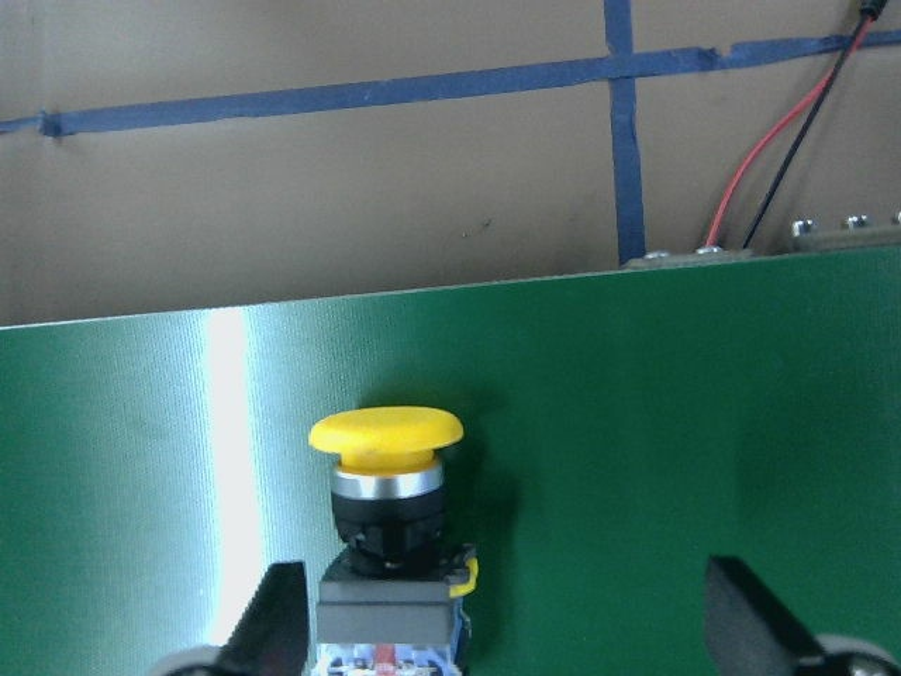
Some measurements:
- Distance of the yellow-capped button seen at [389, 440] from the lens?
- 17.0 cm
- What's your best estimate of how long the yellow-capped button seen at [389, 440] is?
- 4.2 cm
